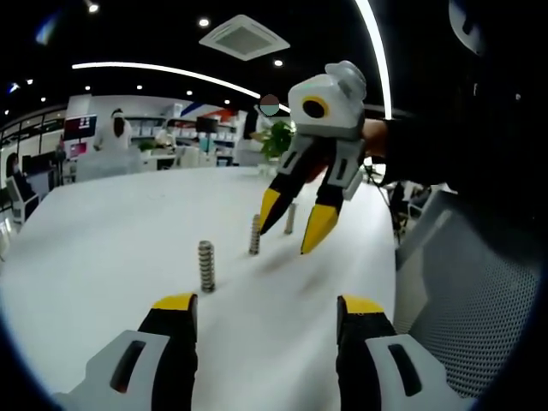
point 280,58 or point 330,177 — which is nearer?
point 330,177

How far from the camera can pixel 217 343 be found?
11.6 centimetres

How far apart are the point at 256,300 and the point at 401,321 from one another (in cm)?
20.3

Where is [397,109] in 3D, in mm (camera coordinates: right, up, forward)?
(2939, 2398, 2954)

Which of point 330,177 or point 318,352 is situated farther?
point 330,177

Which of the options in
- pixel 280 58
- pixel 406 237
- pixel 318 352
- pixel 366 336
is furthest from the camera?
pixel 280 58

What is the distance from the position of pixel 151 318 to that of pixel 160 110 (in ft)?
16.96

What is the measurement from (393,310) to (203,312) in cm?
21.8

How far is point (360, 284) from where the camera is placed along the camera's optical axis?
0.21 metres

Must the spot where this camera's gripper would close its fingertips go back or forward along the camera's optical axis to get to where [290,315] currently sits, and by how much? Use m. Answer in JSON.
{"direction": "forward", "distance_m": 0.044}

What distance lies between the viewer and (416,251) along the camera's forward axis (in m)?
0.26

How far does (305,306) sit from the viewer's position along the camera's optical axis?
0.17 metres

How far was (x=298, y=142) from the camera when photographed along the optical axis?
21.1 centimetres

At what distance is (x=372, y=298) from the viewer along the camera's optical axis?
0.19 meters

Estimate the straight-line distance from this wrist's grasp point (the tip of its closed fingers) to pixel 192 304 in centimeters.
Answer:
5.7

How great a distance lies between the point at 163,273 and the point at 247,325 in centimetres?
12.0

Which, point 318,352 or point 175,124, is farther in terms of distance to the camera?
point 175,124

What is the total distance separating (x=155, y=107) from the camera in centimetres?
336.4

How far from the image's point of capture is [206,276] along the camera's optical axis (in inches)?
6.80

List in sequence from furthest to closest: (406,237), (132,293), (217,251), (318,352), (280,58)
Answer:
(280,58), (406,237), (217,251), (132,293), (318,352)

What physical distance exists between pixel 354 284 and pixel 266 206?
15.8 cm

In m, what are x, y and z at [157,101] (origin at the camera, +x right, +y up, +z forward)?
(-2.934, 2.849, 3.342)

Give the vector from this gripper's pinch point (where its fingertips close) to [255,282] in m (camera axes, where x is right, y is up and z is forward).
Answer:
(-0.023, -0.025, 0.088)

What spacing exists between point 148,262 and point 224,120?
565.0cm

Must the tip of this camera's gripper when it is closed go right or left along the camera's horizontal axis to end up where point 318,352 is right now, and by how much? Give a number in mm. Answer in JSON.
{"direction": "right", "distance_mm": 36}

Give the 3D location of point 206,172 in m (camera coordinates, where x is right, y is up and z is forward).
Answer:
(-0.405, 0.245, 1.061)

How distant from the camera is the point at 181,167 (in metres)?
2.59
